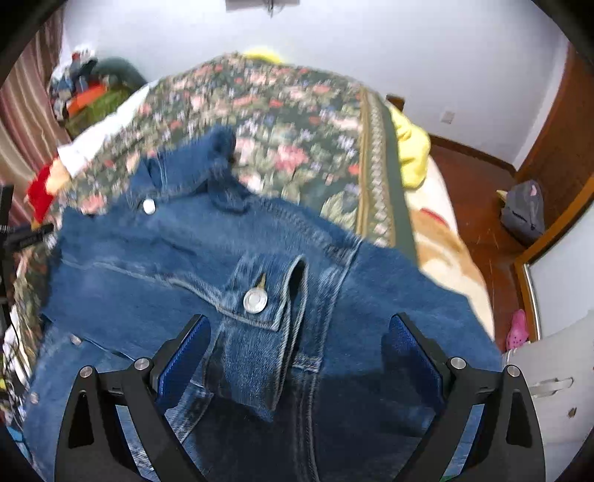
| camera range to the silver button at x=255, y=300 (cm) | 14.3 |
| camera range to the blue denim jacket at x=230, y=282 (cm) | 15.6 |
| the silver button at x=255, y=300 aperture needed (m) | 0.018 |
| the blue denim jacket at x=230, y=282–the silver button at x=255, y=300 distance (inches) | 1.0 |
